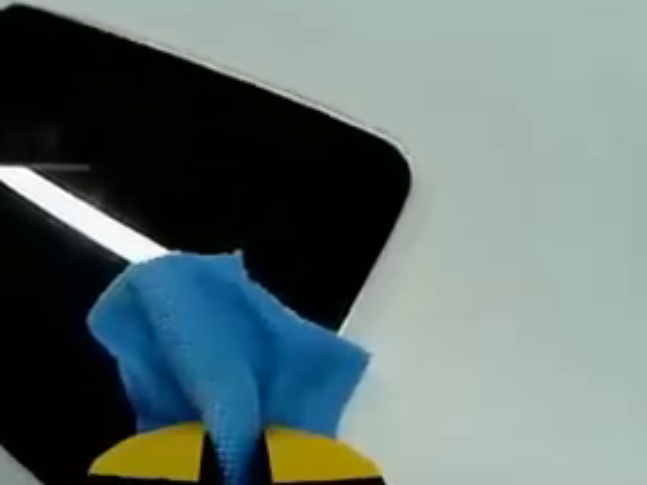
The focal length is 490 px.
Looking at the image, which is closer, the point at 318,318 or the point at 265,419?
the point at 265,419

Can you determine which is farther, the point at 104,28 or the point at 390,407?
the point at 104,28

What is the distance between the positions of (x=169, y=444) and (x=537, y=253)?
0.133 meters

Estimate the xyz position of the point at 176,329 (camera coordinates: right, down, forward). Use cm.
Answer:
(-3.5, 2.2, 11.3)

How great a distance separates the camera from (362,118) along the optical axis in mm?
177

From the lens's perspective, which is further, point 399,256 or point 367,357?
point 399,256

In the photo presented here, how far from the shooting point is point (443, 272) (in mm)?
156

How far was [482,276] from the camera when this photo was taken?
15.7 cm

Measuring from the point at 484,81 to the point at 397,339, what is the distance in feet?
0.371

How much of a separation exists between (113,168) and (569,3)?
0.793ft

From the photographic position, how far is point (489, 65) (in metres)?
0.192

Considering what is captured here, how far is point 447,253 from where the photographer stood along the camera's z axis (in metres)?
0.159

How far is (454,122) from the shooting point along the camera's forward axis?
0.179m

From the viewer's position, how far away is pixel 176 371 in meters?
0.111

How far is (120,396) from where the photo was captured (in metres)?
0.131

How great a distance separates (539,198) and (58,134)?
7.29 inches

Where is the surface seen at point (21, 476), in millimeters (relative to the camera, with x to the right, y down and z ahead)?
(-90, 78, 119)
